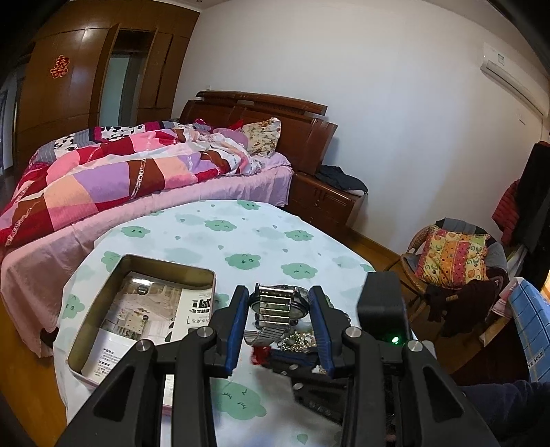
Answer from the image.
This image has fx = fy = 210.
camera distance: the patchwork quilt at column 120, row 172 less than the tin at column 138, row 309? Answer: No.
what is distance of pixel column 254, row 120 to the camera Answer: It's roughly 1.754 meters from the lens.
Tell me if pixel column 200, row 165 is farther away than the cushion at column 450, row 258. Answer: Yes.
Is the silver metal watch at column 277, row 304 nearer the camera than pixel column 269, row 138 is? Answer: Yes.
